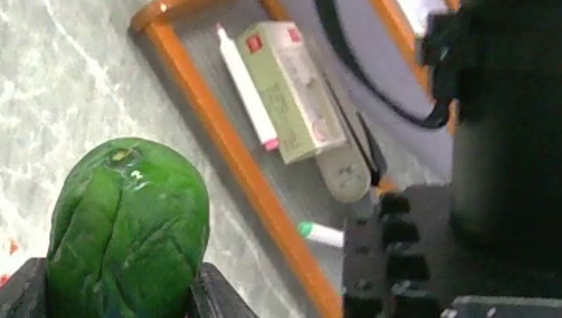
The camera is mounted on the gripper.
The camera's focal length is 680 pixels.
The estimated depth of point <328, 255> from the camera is 55.5 centimetres.
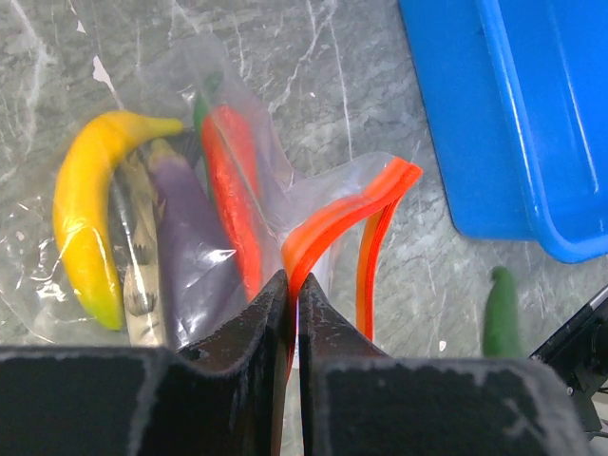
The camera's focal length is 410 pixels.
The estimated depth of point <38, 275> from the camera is 28.4 centimetres.
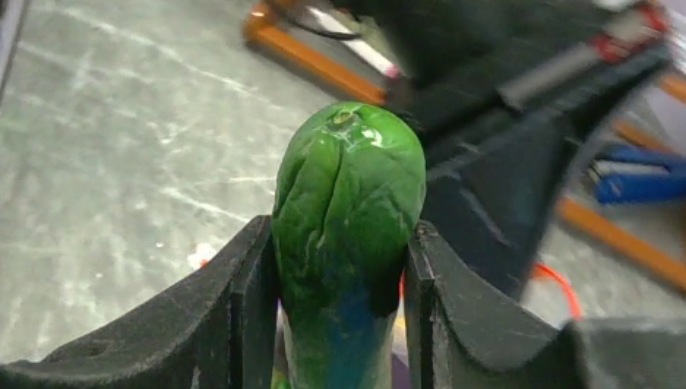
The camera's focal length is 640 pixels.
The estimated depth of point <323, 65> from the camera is 57.8 centimetres.
